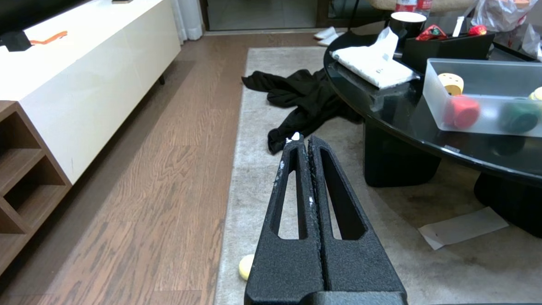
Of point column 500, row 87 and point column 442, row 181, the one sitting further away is point column 442, row 181.
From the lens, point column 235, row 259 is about 841 millimetres away.
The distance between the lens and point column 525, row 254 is 799 millimetres.
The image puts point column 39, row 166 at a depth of 878 millimetres.
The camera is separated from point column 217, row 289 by 775 millimetres.
